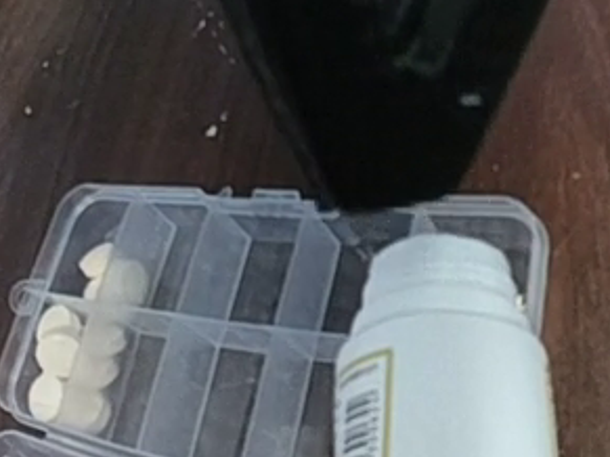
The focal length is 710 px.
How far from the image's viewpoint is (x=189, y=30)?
23.3 centimetres

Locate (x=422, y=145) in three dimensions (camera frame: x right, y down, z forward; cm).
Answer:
(1.2, -0.8, 7.1)

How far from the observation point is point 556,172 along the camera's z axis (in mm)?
155

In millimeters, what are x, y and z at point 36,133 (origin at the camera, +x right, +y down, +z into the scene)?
(-97, -31, 241)

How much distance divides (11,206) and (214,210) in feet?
0.300

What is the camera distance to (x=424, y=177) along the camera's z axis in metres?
0.074

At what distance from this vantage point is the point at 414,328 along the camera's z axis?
96 mm

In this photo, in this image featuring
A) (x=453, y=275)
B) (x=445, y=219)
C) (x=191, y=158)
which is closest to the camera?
(x=453, y=275)

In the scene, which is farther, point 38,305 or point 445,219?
point 38,305

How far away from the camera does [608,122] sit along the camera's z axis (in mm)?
155

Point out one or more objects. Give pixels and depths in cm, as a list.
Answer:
- white bottle (458, 437): 8.5 cm

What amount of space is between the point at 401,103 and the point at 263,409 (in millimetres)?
105

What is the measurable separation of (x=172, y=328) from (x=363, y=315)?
0.080 m

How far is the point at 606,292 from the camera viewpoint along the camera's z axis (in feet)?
0.450

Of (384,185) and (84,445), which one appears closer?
(384,185)

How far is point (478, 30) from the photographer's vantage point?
2.60 inches

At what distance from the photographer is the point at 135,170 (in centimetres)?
21.1
